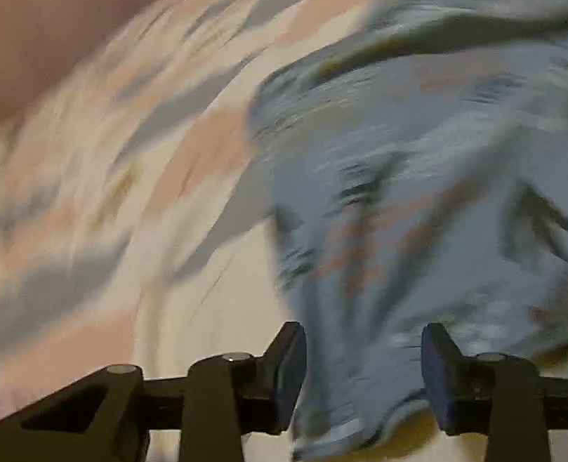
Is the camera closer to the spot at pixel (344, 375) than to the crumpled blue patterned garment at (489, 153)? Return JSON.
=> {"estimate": true}
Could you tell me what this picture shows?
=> A blurry close-up shows a crumpled blue patterned cloth lying on a cream fabric with pinkish and grey shapes, with black gripper parts along the bottom edge.
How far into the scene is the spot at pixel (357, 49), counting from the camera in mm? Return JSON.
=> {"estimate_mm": 413}
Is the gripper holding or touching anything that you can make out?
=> Nothing clearly held; contact is unclear
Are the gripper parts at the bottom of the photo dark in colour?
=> Yes, they're black
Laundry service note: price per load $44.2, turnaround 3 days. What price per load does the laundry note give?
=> $44.2
